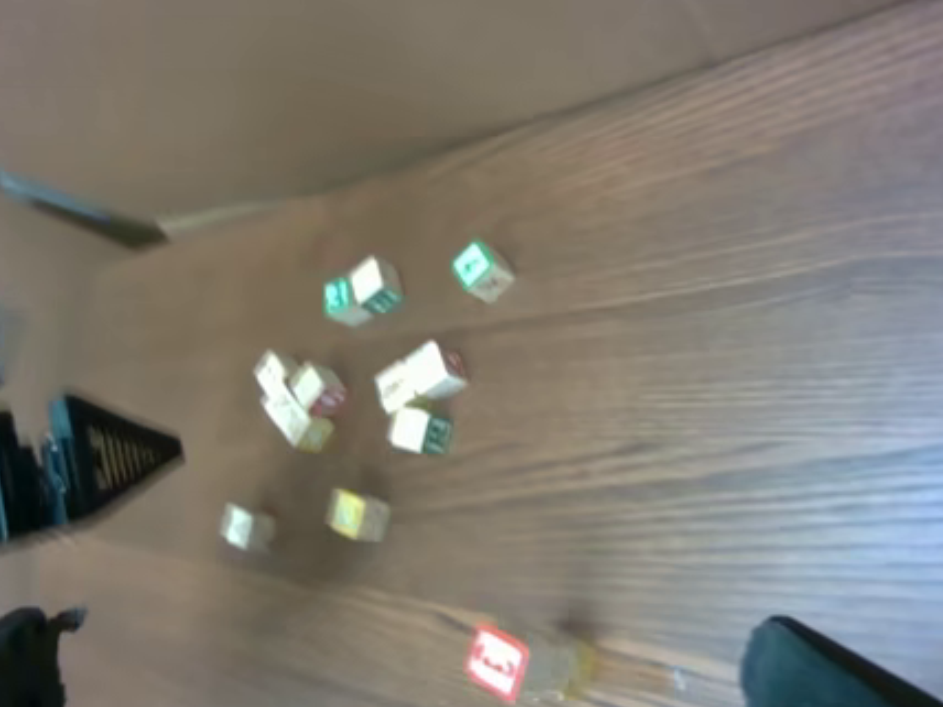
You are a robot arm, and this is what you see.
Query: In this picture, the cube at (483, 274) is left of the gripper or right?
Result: right
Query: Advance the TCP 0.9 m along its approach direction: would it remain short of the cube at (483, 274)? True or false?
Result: false
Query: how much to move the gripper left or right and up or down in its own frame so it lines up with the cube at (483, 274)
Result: 0.042 m to the right, 0.070 m down
